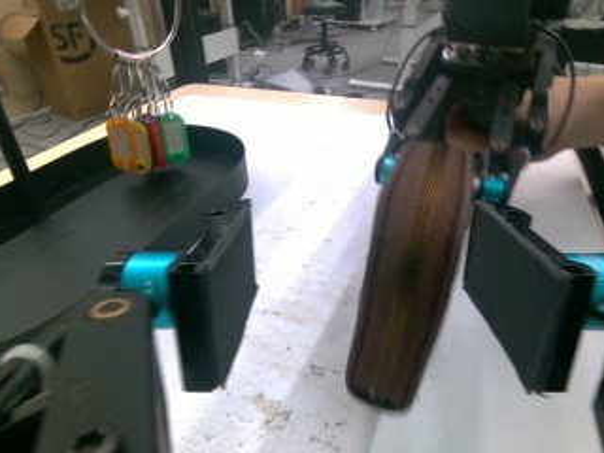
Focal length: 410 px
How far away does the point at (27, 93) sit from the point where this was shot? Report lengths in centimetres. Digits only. 235.5
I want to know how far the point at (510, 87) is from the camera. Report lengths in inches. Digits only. 8.6
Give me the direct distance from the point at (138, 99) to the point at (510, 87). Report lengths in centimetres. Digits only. 28.0
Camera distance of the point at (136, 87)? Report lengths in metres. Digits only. 0.341
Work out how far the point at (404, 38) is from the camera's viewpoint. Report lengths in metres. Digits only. 2.462
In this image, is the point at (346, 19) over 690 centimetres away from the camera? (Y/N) N
